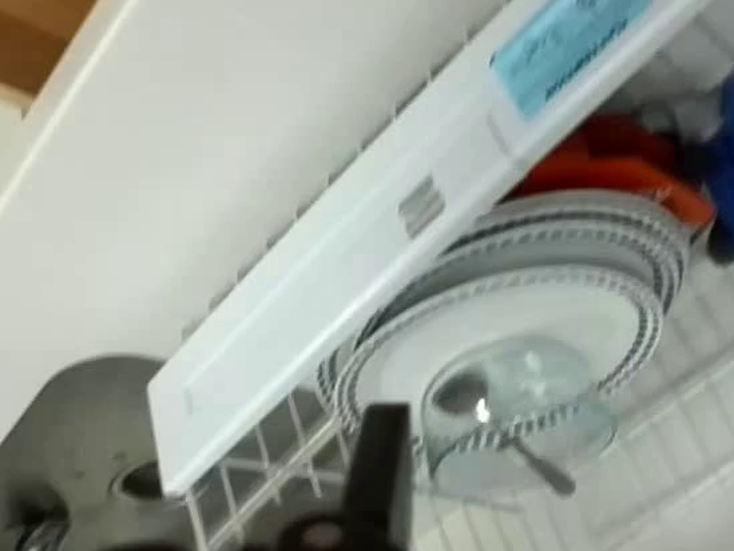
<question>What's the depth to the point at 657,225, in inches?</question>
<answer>26.4 in.</answer>
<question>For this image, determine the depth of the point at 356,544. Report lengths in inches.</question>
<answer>4.4 in.</answer>
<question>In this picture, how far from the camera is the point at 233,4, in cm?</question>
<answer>57.2 cm.</answer>
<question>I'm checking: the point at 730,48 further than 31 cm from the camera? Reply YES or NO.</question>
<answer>YES.</answer>
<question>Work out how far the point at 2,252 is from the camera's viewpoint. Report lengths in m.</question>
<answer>0.663 m.</answer>
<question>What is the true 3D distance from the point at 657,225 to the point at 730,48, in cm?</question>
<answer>14.4 cm.</answer>
